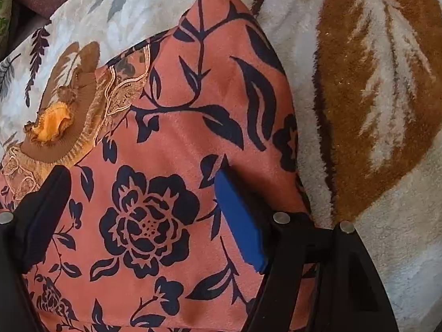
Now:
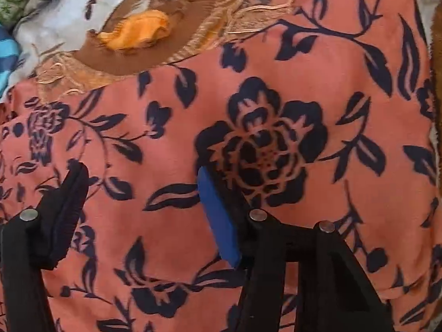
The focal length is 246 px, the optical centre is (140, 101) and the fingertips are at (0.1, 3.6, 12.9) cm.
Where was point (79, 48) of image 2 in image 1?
[23, 140]
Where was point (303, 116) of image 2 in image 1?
[168, 188]
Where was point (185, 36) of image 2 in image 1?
[81, 123]
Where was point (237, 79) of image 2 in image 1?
[114, 169]
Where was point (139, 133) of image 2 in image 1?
[69, 226]
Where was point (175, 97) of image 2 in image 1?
[82, 192]
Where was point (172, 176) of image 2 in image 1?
[96, 255]
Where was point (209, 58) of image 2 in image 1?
[96, 154]
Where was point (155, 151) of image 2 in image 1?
[81, 239]
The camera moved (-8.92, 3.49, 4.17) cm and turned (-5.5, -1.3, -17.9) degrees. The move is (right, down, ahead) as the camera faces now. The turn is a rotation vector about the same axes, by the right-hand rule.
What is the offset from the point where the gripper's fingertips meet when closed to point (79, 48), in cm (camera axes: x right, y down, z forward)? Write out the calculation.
In image 1: (23, 140)
Lens distortion: too large to triangulate
Depth ~ 30.8 cm
Right of the camera ~ -8.0 cm
Down from the camera ~ -7.0 cm
From the fingertips = (right, down, depth) - fingertips = (-8.0, -7.0, 30.8) - (0.1, 3.6, 12.9) = (-8.1, -10.6, 17.9) cm
Would closing now pinch that exact spot? no
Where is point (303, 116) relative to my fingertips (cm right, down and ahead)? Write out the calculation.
In image 1: (168, 188)
Lens distortion: too large to triangulate
Depth ~ 10.9 cm
Right of the camera ~ 8.6 cm
Down from the camera ~ 0.8 cm
From the fingertips = (right, down, depth) - fingertips = (8.6, 0.8, 10.9) - (0.1, 3.6, 12.9) = (8.5, -2.8, -2.0) cm
Would closing now pinch that exact spot? no
